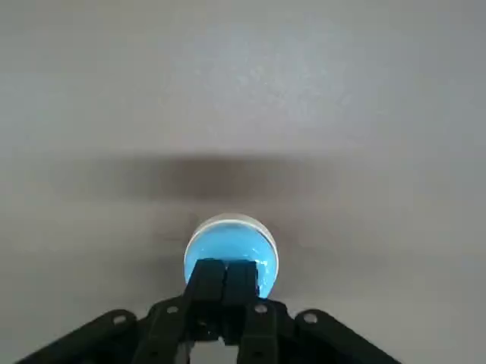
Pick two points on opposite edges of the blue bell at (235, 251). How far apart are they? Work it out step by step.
Physical span: about 5.8 cm
Edge pixels: (189, 243), (278, 260)
Span in pixels = sqrt((278 - 189)^2 + (260 - 243)^2) = 91 px
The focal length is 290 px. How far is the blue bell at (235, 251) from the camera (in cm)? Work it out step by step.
Distance from the camera = focal length * physical span / span in pixels = 290 * 5.8 / 91 = 18.5 cm
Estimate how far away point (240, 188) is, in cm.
19.3
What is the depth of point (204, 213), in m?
0.197
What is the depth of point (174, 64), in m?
0.179
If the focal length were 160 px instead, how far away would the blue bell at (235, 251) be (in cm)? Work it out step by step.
Distance from the camera = focal length * physical span / span in pixels = 160 * 5.8 / 91 = 10.2 cm
